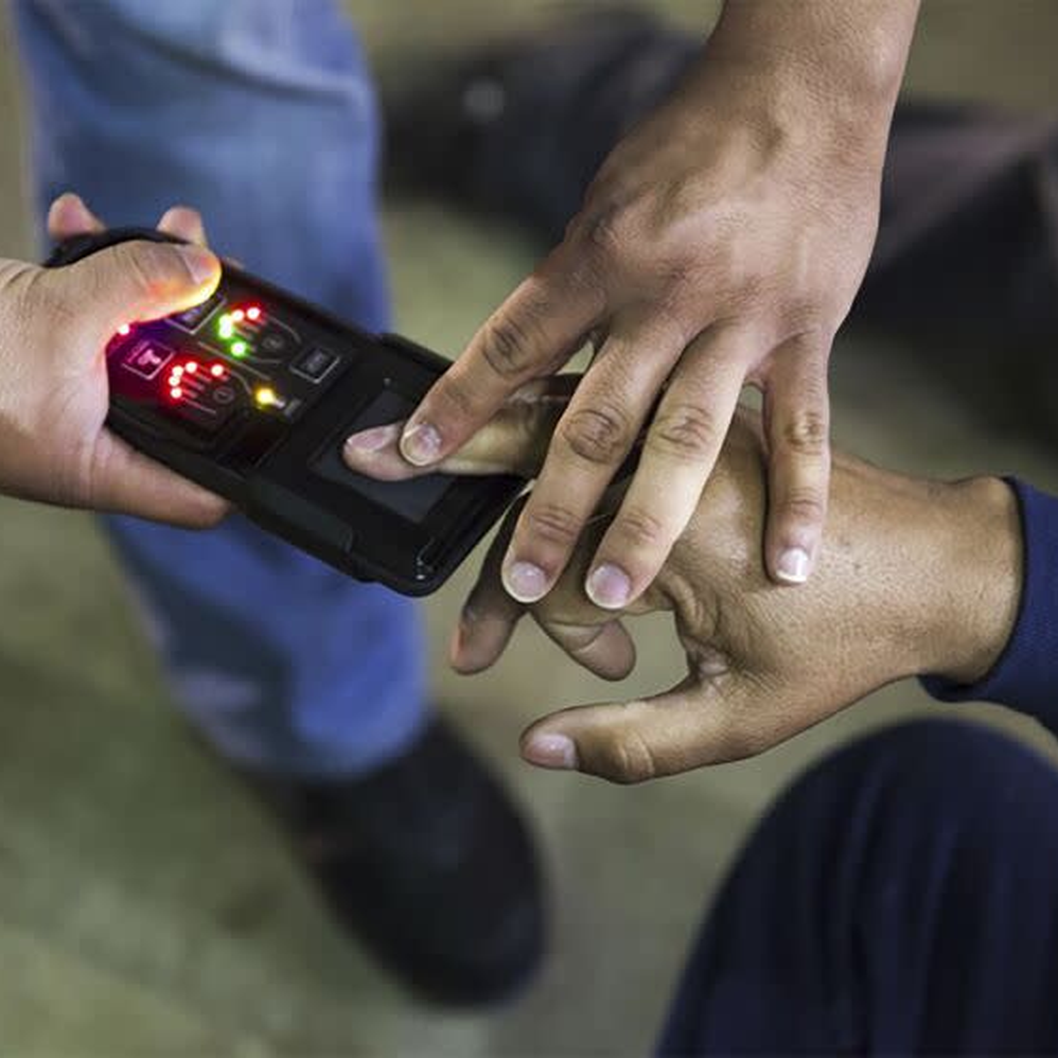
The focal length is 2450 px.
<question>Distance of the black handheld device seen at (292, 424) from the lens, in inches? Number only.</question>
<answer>30.4</answer>
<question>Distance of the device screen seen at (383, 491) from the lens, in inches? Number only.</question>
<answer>30.0</answer>
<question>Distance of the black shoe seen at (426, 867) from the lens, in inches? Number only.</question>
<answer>45.2</answer>
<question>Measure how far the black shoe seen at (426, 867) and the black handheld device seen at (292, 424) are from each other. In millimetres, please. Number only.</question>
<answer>423</answer>
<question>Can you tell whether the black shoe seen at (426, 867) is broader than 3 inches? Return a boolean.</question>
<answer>true</answer>
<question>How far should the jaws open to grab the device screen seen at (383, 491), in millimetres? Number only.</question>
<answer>38</answer>
